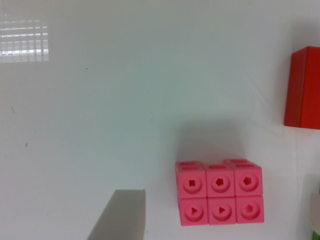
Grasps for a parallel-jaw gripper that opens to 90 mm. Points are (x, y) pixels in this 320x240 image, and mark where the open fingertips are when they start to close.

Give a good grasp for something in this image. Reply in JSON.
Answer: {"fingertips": [[161, 188], [268, 180]]}

